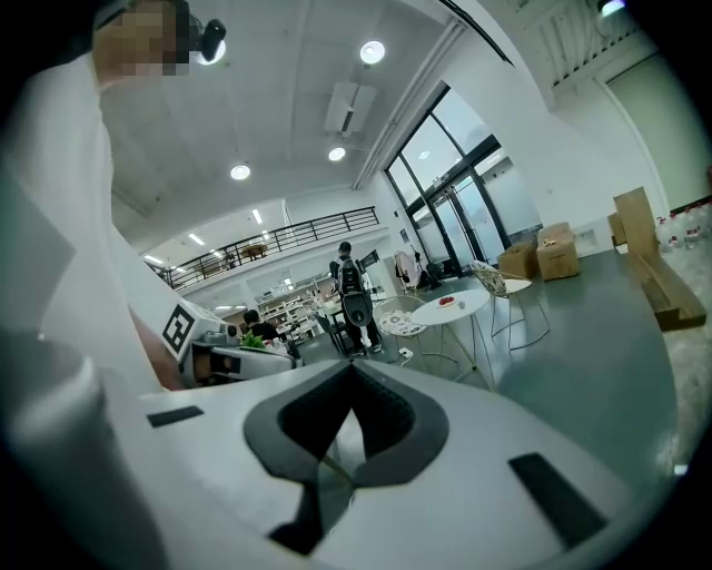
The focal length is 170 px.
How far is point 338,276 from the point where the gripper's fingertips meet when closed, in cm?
212.0

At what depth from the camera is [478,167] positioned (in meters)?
2.92

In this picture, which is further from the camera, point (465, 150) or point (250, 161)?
point (250, 161)

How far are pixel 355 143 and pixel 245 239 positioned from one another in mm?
5030

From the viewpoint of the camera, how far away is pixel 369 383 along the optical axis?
75 millimetres

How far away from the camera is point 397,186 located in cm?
549.0

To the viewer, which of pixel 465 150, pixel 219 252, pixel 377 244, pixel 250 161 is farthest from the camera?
pixel 377 244

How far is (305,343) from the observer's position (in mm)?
4560

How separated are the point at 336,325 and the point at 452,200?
4.24m

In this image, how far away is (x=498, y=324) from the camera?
1.51 m

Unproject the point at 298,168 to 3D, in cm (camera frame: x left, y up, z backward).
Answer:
(205.0, 402.4, -530.1)

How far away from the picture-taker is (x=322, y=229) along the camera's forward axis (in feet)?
18.77

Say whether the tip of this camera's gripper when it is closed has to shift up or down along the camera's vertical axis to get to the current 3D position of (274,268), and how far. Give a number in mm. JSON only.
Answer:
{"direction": "up", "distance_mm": 383}

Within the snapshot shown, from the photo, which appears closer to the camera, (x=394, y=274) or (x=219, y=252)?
(x=219, y=252)

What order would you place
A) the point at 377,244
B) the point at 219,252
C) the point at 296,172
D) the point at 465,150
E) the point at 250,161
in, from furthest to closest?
1. the point at 377,244
2. the point at 296,172
3. the point at 219,252
4. the point at 250,161
5. the point at 465,150

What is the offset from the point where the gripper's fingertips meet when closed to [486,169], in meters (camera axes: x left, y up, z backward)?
(-2.936, 2.506, -2.683)

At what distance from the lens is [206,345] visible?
158 mm

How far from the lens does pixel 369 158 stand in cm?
488.5

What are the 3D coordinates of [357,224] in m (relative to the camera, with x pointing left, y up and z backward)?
(-0.088, 2.096, -6.196)

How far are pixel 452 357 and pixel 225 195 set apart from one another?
7.04m

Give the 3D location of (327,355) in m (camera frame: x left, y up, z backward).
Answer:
(0.524, -1.438, -3.006)

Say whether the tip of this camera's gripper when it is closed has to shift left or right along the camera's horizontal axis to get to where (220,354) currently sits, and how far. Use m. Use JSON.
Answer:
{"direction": "left", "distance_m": 0.155}

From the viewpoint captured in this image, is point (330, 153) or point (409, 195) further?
point (409, 195)

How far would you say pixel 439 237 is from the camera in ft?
15.44

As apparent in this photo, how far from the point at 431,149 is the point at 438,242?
8.865 ft

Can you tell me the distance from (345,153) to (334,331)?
630.1 cm

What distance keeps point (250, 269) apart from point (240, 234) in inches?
109.51
